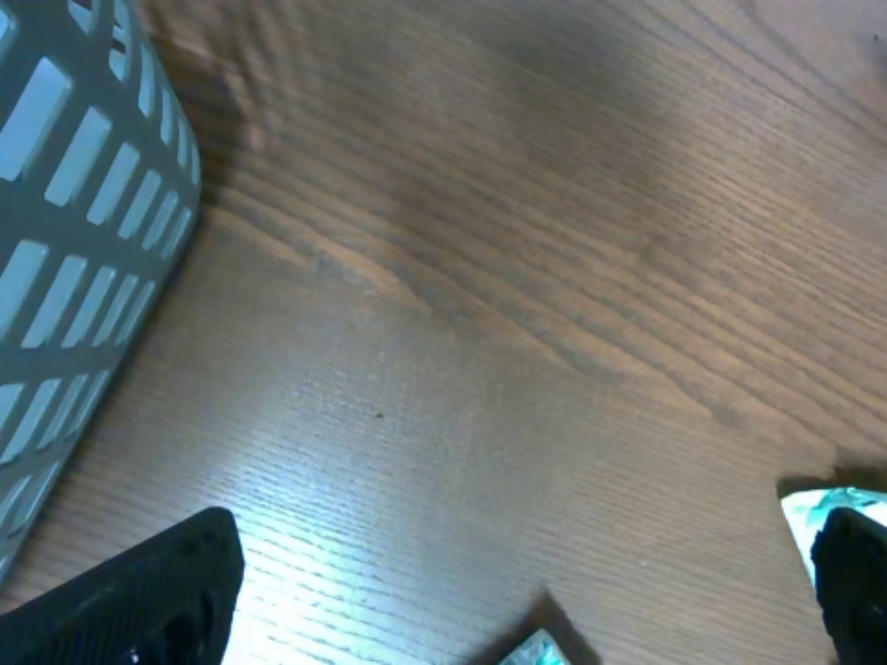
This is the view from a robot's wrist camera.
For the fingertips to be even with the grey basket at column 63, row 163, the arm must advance 7 cm.
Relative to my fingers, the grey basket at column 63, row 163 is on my left.
